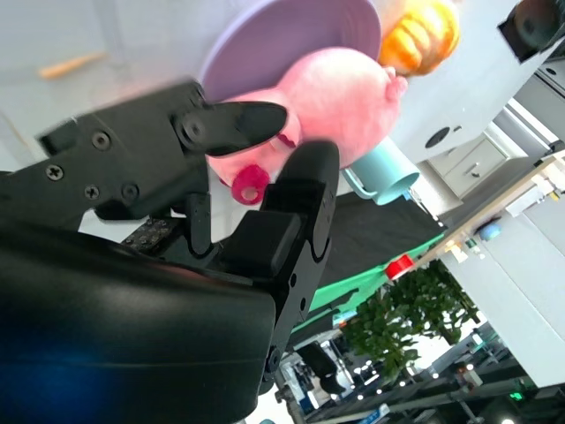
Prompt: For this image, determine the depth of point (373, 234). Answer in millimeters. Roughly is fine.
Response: 1039

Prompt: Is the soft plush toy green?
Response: No, the plush toy is pink.

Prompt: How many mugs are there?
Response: There is one mug.

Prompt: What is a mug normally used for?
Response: Holding drinks

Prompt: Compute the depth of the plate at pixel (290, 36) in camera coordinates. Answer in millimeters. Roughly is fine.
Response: 300

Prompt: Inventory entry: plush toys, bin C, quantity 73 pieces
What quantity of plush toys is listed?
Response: The listed quantity is 73 pieces.

